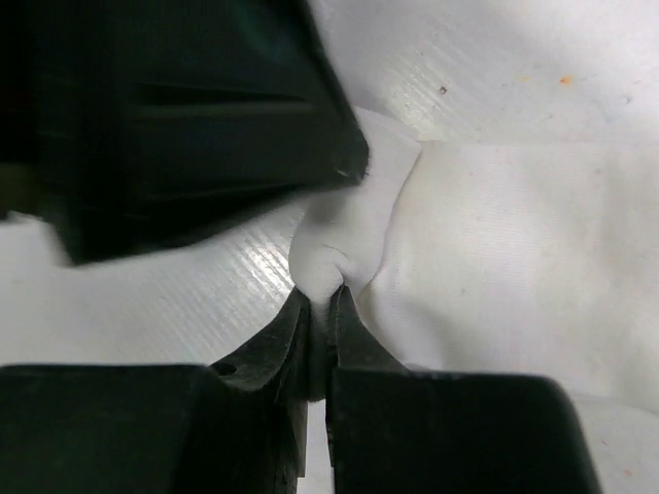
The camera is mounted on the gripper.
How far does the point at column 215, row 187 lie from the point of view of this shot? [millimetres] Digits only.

87

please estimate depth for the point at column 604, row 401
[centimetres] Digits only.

14.3

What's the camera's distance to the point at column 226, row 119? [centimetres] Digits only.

8.2

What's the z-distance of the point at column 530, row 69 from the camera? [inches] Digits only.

5.8

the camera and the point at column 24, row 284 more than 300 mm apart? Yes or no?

no

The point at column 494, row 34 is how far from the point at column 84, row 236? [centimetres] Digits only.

15.3

